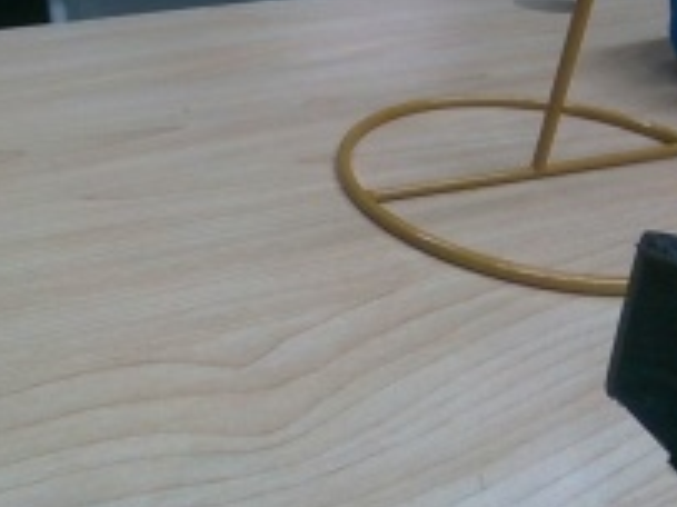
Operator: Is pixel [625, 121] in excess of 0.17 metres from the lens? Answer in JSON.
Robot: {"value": true}
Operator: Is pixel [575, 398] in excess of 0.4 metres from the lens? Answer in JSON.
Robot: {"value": false}
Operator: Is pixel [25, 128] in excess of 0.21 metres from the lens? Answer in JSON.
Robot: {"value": true}
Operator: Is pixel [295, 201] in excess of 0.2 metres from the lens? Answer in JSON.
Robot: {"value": true}
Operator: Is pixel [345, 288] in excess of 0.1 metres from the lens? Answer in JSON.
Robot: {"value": true}
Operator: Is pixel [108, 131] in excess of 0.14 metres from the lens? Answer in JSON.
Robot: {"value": true}
